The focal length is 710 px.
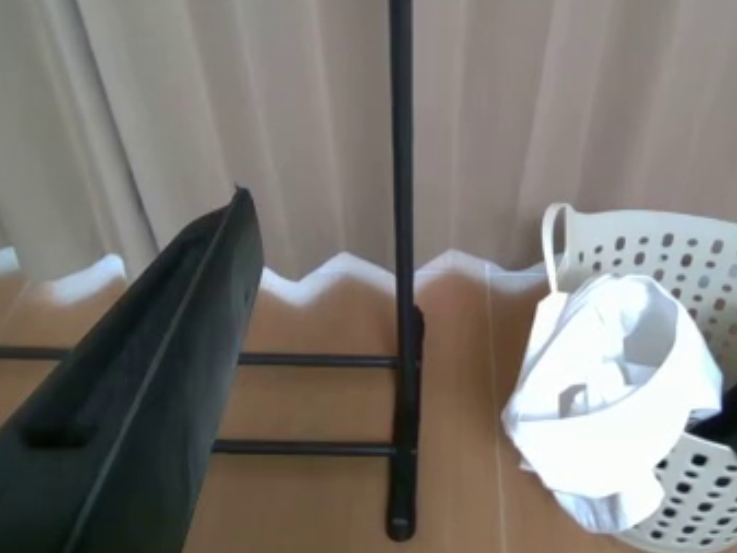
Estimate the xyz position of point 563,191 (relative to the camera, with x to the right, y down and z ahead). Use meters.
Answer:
(0.345, -0.150, 1.220)

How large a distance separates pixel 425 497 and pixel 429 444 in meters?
0.09

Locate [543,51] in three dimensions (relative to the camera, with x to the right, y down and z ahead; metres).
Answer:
(0.257, -0.330, 1.008)

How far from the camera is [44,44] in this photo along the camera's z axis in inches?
42.35

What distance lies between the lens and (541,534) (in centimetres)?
99.3

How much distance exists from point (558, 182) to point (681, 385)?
561 mm

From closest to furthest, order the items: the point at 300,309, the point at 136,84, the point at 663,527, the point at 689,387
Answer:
the point at 689,387 < the point at 663,527 < the point at 136,84 < the point at 300,309

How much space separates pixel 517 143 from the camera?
1139 millimetres

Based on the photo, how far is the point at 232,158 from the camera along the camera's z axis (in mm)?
1217

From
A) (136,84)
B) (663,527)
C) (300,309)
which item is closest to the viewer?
(663,527)

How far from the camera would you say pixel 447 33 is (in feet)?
3.39

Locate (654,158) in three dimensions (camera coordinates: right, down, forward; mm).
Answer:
(479, -197, 1131)

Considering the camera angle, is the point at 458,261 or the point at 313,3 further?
the point at 458,261

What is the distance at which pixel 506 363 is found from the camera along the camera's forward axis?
121.3cm

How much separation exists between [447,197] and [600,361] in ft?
1.87

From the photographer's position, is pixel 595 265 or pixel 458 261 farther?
pixel 458 261

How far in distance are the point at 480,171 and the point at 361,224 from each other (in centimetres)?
24.1

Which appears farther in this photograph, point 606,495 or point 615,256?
point 615,256

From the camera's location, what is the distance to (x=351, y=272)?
4.571ft

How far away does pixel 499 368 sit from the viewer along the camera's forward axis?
3.974 feet

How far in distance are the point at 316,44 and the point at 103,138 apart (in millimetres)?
347

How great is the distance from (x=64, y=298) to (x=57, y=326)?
0.07 meters

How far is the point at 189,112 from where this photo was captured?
1.14 metres
